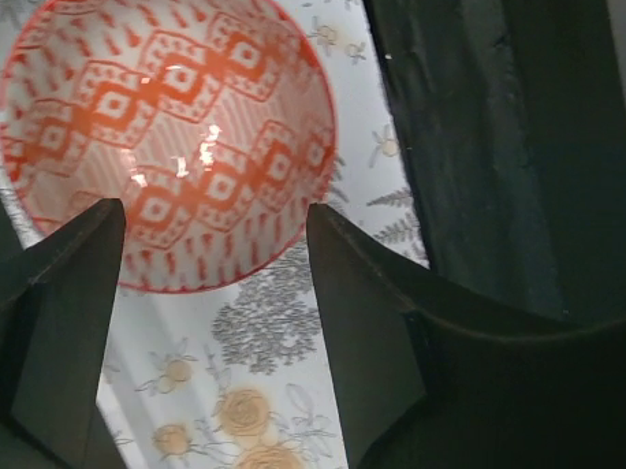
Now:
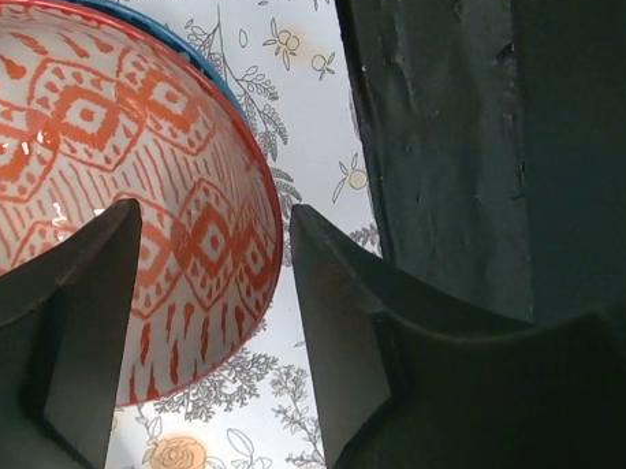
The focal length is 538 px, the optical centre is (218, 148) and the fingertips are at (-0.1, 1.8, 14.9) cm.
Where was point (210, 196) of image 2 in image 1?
[276, 132]
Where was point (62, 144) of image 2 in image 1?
[161, 101]
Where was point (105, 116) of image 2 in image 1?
[195, 77]
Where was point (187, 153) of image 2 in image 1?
[258, 101]
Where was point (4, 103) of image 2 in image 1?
[122, 67]
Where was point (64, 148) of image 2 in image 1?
[163, 105]
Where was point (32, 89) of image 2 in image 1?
[143, 56]
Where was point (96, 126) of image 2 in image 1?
[188, 86]
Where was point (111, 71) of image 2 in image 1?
[202, 38]
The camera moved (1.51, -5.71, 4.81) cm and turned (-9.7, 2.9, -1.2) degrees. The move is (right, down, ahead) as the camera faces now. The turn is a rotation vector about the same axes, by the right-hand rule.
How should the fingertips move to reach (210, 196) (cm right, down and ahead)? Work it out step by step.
Match in image 1: (276, 132)
Lens distortion: small
With the camera's turn undone = (276, 132) rotated by (9.7, -2.9, 1.2) degrees = (251, 41)
Parallax in y = 41 − 196 = -155 px
Pixels from centre = 41 − 148 = -107 px
Depth = (focal length × move down − pixels from centre × move ahead) / parallax = (538 × (-5.71) − (-107) × 4.81) / (-155) = (-3071.98 − (-514.67)) / (-155) = -2557.31 / (-155) = 16.5 cm
Right of the camera = (x − centre x) × depth / focal length = (210 − 218) × 16.5 / 538 = -0.2 cm
Down from the camera = (y − centre y) × depth / focal length = (196 − 148) × 16.5 / 538 = 1.5 cm
From the fingertips = (right, down, depth) − fingertips = (-0.2, 1.5, 16.5) − (-0.1, 1.8, 14.9) = (-0.1, -0.3, 1.6) cm
If I closed now, would that point be between the fingertips? maybe
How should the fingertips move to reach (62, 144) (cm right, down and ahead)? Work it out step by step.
Match in image 1: (161, 101)
Lens distortion: small
With the camera's turn undone = (161, 101) rotated by (9.7, -2.9, 1.2) degrees = (133, 5)
Parallax in y = 5 − 144 = -139 px
Pixels from centre = 5 − 148 = -143 px
Depth = (focal length × move down − pixels from centre × move ahead) / parallax = (538 × (-5.71) − (-143) × 4.81) / (-139) = (-3071.98 − (-687.83)) / (-139) = -2384.15 / (-139) = 17.2 cm
Right of the camera = (x − centre x) × depth / focal length = (62 − 218) × 17.2 / 538 = -5.0 cm
Down from the camera = (y − centre y) × depth / focal length = (144 − 148) × 17.2 / 538 = -0.1 cm
From the fingertips = (right, down, depth) − fingertips = (-5.0, -0.1, 17.2) − (-0.1, 1.8, 14.9) = (-4.9, -1.9, 2.3) cm
If I closed now, would that point be between the fingertips? no
